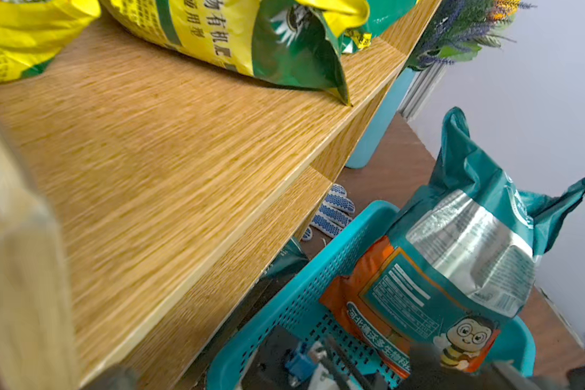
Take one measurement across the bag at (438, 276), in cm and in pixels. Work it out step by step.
Actual size ≈ 24.1 cm
Opposite edges: (383, 357), (508, 176)
Apparent size = √((508 - 383)² + (357 - 176)²) = 220 px
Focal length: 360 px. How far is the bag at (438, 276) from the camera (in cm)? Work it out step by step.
Depth = focal length · actual size / apparent size = 360 · 24.1 / 220 = 39.4 cm
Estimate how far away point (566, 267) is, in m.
0.720
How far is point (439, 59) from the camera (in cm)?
55.9
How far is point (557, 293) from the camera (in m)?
0.735
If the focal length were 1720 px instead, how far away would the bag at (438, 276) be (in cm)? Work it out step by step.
Depth = focal length · actual size / apparent size = 1720 · 24.1 / 220 = 188.4 cm
